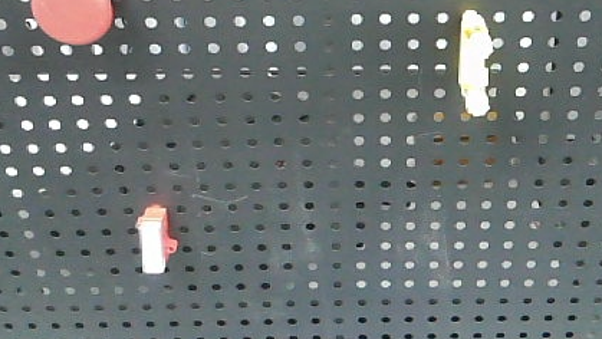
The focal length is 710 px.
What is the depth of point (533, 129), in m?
0.420
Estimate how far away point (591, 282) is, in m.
0.473
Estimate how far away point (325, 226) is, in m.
0.449
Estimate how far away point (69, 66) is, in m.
0.396
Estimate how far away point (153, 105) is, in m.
0.406
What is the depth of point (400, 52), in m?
0.399
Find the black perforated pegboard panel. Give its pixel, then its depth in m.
(266, 71), 0.399 m
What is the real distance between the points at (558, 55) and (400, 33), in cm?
9.0
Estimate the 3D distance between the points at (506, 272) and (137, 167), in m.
0.245
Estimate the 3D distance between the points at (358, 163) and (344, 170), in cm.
1.1
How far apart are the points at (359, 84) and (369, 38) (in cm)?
3.0
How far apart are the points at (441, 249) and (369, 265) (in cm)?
4.8
